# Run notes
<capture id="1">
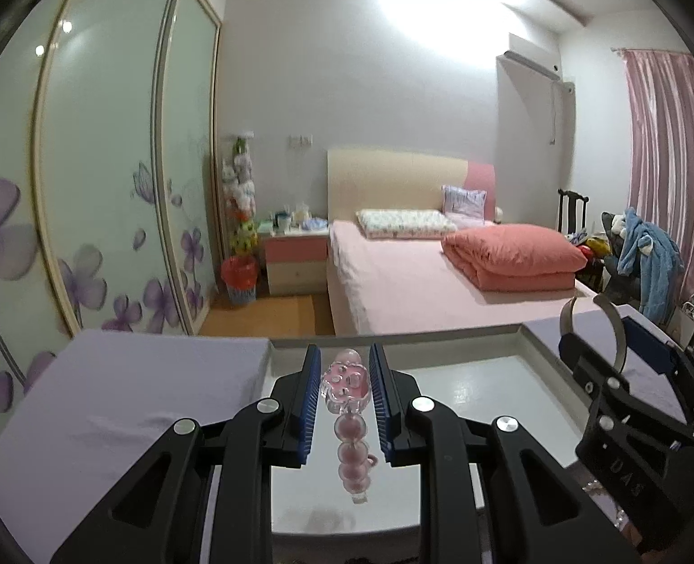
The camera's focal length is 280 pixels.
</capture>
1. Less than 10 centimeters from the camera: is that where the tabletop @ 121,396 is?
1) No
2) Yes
1
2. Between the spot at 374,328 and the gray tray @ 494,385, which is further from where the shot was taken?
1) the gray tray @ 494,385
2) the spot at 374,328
2
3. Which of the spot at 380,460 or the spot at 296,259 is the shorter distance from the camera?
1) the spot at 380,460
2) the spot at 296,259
1
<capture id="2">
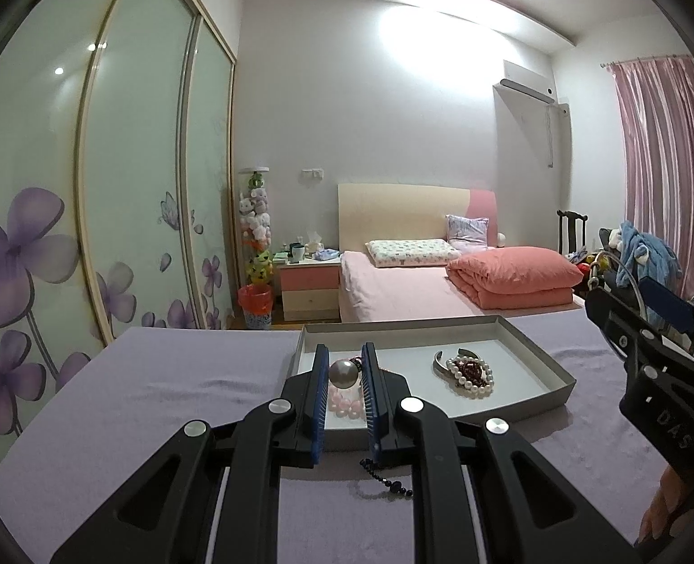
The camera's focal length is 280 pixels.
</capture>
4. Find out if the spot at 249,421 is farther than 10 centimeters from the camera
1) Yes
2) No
2
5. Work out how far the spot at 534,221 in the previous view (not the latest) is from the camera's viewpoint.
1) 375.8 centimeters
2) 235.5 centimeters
2
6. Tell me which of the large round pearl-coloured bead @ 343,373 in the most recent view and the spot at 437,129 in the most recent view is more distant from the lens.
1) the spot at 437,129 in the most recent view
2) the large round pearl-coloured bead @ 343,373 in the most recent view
1
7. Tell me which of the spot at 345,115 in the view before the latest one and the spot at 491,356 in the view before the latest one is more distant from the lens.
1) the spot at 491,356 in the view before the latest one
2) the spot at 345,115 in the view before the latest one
2
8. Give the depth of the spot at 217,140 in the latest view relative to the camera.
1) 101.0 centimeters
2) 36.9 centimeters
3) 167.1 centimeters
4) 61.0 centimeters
3
